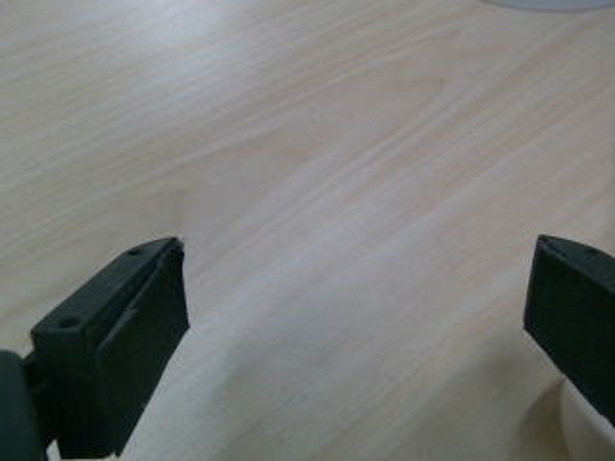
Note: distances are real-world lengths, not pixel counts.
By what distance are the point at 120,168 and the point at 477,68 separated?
0.576 feet

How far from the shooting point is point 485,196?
0.176 m

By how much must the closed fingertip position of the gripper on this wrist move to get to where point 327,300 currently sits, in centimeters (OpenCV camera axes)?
(-0.4, 1.9, 4.3)

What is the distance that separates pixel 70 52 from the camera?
0.204m

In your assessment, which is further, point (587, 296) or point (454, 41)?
point (454, 41)

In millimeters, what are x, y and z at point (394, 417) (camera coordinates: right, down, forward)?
(30, 64, 140)

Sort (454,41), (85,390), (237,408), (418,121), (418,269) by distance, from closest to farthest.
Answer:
(85,390) → (237,408) → (418,269) → (418,121) → (454,41)

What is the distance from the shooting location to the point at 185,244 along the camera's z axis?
16.4cm

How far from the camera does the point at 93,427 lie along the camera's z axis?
0.066m

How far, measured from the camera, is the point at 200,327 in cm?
15.1

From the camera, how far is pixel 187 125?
18.8cm

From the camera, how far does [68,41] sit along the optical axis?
8.16 inches

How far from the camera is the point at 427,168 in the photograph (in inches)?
7.11

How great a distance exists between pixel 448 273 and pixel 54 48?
0.696 ft

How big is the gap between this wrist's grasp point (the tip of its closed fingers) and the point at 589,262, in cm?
5.5

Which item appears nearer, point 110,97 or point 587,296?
point 587,296

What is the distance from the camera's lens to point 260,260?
0.162m

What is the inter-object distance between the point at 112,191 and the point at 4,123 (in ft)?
0.207

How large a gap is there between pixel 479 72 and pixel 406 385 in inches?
6.09

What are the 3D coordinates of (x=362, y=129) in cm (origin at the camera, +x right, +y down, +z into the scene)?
(2.5, -4.6, 18.8)

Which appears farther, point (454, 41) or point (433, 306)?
point (454, 41)

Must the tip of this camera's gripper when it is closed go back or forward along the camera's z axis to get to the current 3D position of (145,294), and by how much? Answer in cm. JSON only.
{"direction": "back", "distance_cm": 3.3}

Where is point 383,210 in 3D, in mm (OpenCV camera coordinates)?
(31, -8, 172)

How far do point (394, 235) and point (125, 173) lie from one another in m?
0.115

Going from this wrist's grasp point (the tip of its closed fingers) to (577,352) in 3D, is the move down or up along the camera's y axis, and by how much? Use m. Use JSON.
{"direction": "down", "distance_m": 0.017}

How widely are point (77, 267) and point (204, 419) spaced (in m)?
0.075

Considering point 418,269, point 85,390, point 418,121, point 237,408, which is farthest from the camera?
point 418,121
